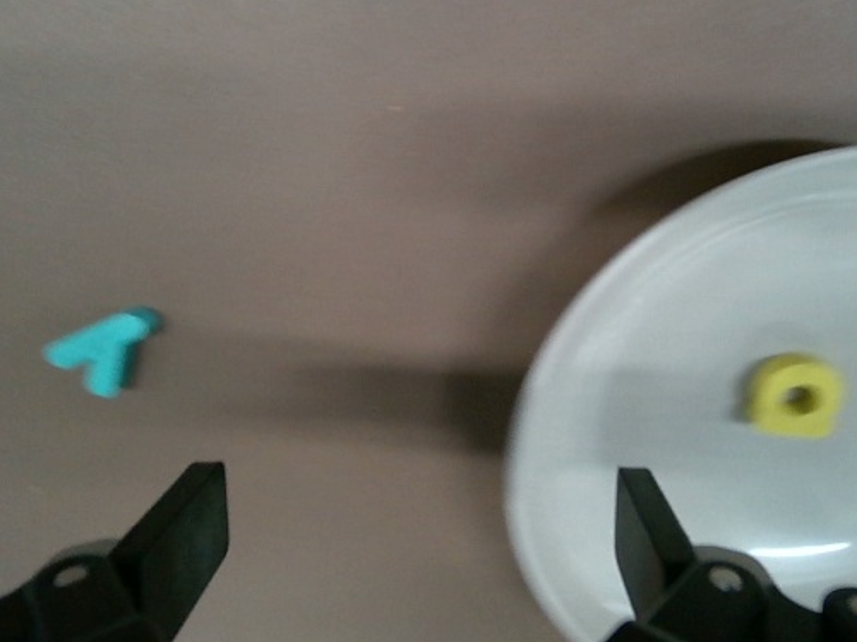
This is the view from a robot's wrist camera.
Given that the yellow rounded letter near column 796, row 398 won't move, must the beige plate near column 604, row 343 go left or right to reach it? Answer: Right
Which vertical image direction should the gripper follow to line up with the beige plate near column 604, row 343? Answer: Up
